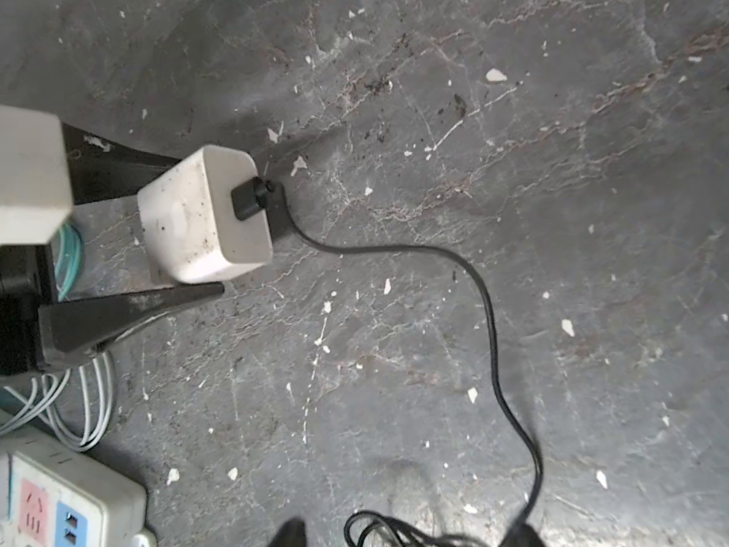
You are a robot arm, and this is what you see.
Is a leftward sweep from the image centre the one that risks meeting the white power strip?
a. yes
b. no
a. yes
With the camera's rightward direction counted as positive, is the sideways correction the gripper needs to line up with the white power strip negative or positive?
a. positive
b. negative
b. negative
